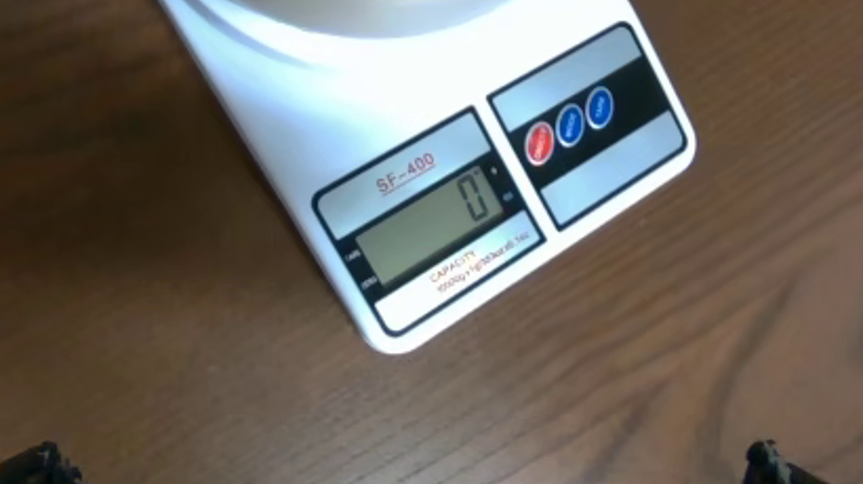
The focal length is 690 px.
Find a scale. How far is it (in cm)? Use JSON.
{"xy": [459, 142], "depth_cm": 23.7}
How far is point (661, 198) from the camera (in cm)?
27.6
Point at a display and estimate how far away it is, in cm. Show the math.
Pixel: (459, 209)
Opposite edges: (370, 261), (490, 189)
Size in pixels = sqrt((490 - 370)^2 + (261 - 189)^2) = 140 px
Actual size ≈ 5.0 cm
Distance = focal length * actual size / size in pixels = 690 * 5.0 / 140 = 24.6 cm
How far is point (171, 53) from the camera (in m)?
0.239
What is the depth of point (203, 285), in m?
0.230
